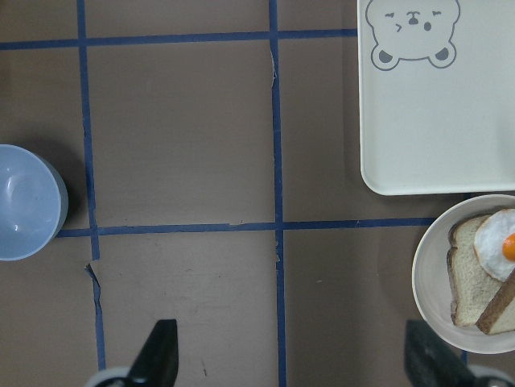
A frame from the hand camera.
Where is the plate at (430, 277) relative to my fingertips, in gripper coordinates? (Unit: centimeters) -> right by 20.6 cm; down by 8.2 cm; forward by 31.0 cm
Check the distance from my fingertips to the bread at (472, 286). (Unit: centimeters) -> roughly 39.9 cm
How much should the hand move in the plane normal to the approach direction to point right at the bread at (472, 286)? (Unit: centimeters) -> right by 25.3 cm; down by 8.9 cm
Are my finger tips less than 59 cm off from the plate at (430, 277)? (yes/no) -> yes
